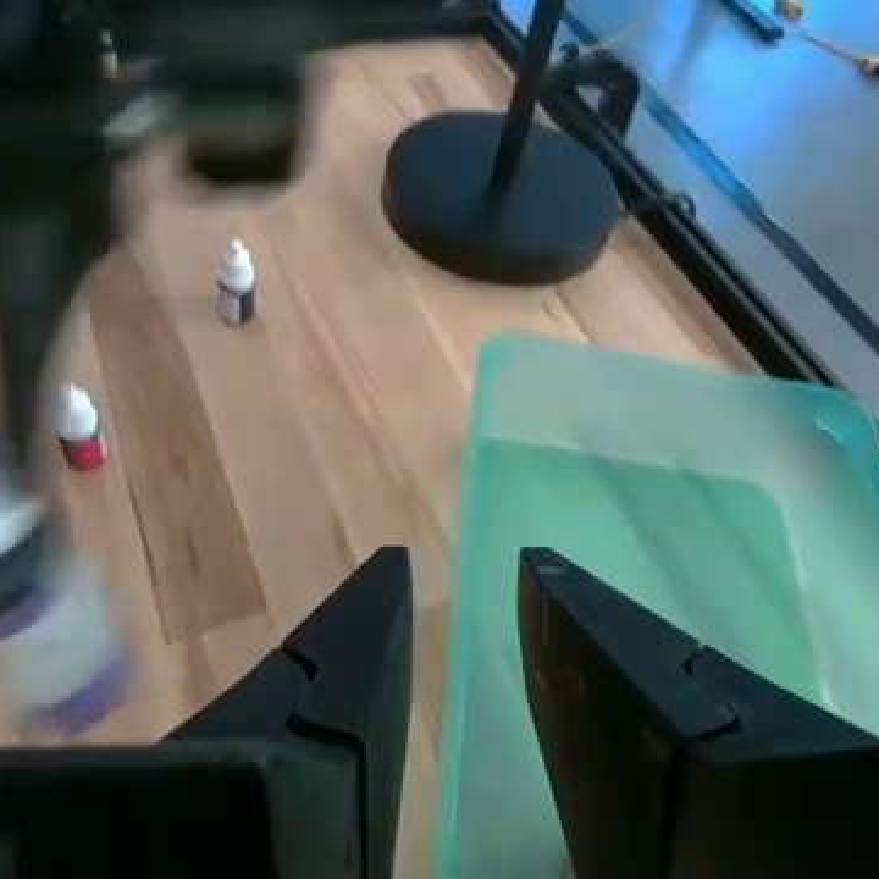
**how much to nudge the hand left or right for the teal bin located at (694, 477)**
Right 0.144 m.

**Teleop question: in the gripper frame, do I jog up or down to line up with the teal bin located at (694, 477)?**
Down.

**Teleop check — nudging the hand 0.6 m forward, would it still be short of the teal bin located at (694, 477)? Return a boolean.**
False

